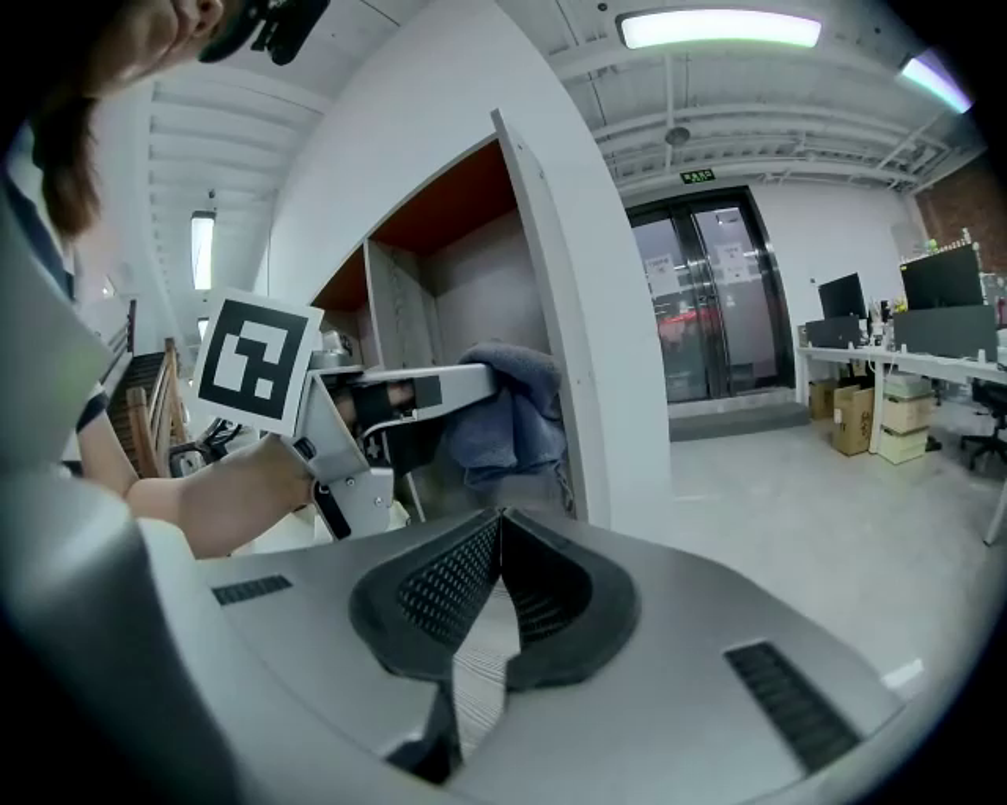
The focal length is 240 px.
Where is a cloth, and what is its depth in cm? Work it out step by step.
Pixel: (509, 434)
Edge pixels: (454, 418), (559, 410)
Apparent size = sqrt((559 - 454)**2 + (418 - 410)**2) = 105 px
Real size ~ 8.5 cm
Depth = focal length * real size / apparent size = 240 * 8.5 / 105 = 19.4 cm
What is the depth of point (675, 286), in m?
2.165
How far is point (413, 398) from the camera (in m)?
0.139
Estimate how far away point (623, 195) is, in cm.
201.7
